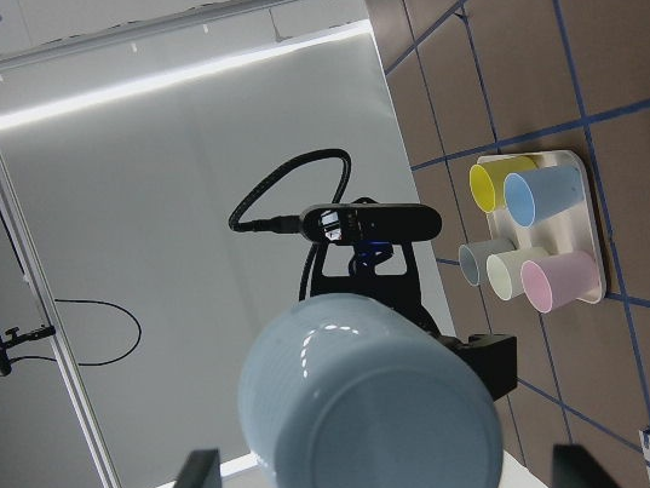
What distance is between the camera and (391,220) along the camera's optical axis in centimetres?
34.4

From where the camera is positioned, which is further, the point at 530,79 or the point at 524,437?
the point at 524,437

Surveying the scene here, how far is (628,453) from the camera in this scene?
0.825 metres

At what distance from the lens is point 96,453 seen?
4.274 ft

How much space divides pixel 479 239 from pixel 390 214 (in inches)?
32.74

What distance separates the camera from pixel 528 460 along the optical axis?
1.229 metres

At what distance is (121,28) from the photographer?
1301mm

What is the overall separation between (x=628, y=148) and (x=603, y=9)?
158 millimetres

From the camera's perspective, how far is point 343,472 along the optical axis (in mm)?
170

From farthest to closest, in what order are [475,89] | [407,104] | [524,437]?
1. [407,104]
2. [524,437]
3. [475,89]

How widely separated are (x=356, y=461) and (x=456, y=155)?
1011 millimetres

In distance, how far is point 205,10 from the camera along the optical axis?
1.321 meters

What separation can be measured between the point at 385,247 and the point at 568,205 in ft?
1.633

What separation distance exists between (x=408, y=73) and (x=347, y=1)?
363 millimetres

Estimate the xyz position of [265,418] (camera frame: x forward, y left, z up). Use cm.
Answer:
(18.9, 2.0, -5.9)

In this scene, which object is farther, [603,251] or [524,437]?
[524,437]

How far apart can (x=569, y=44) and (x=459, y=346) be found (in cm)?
57.4

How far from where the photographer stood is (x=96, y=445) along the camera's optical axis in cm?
130.2

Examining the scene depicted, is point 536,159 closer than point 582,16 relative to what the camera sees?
No

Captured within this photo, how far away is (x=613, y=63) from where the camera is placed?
2.070 ft

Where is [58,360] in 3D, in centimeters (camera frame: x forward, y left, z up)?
(127.7, 59.9, -26.2)

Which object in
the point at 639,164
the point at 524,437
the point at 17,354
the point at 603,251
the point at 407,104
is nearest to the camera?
the point at 639,164

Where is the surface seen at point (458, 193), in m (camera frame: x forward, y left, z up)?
(1.168, -0.277, 0.106)
